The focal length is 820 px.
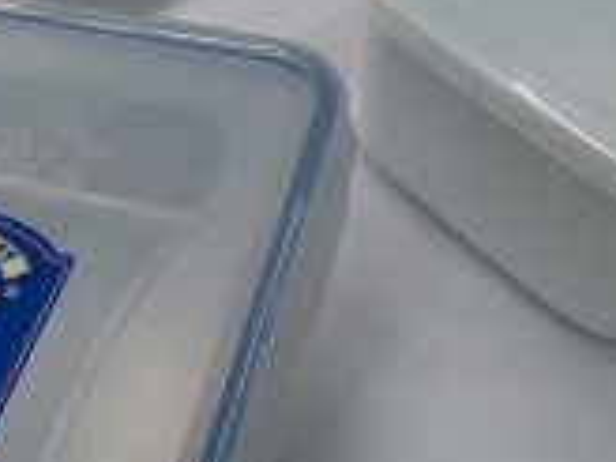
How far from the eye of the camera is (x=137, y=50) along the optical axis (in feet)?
0.59

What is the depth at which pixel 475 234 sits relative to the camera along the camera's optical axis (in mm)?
231

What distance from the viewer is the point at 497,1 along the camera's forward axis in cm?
20.4

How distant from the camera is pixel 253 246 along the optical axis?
5.98 inches

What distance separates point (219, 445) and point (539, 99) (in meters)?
0.11

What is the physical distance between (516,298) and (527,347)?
1.6cm

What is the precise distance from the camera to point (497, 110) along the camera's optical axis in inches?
7.51

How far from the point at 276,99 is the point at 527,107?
5.7 cm

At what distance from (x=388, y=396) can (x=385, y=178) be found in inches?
2.95

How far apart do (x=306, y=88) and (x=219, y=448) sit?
0.08m

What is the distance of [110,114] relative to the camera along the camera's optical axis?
173 mm

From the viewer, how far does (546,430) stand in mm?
204

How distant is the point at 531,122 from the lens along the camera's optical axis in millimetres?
186

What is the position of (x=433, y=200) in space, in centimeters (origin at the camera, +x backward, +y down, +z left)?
(-23.8, -0.9, -3.6)

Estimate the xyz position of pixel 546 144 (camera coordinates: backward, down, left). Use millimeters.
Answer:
(-186, -20, -53)

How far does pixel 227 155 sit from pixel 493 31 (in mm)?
76

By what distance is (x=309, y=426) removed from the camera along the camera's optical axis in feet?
0.66

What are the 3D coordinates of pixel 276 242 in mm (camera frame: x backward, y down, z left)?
(-149, 2, 6)
